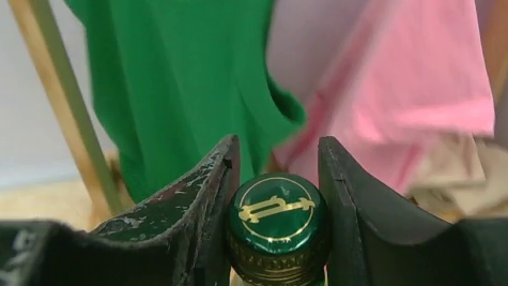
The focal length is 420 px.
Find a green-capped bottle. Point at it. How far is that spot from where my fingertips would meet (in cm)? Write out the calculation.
Where the fingertips would meet: at (281, 146), depth ≈ 14.9 cm
Green-capped bottle: at (278, 220), depth ≈ 10.6 cm
Ahead = object depth - fingertip depth = 10.6 - 14.9 = -4.3 cm
Right of the fingertips ≈ 0.0 cm
Down from the fingertips ≈ 1.3 cm
Total distance = √(ahead² + right² + down²) = √((-4.3)² + 0.0² + 1.3²) = 4.5 cm
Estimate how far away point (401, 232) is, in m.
0.071
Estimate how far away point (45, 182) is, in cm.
64.4
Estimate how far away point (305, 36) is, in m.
0.643
